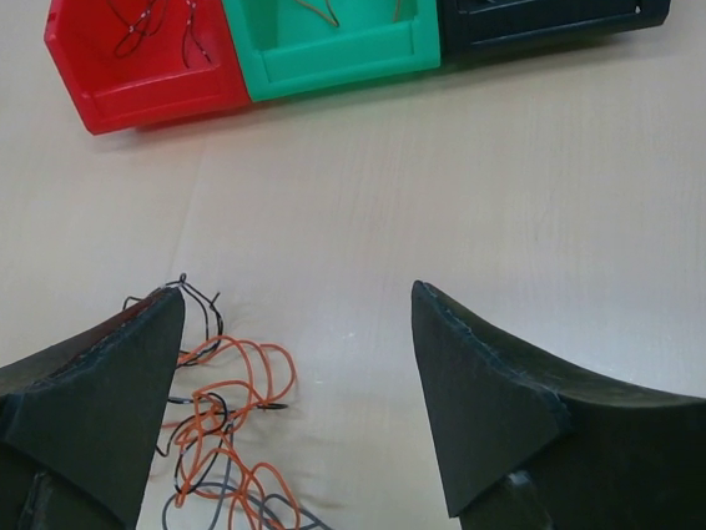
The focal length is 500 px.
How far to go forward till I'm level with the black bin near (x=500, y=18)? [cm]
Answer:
That'd be 19 centimetres.
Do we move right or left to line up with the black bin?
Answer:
It's right for the black bin.
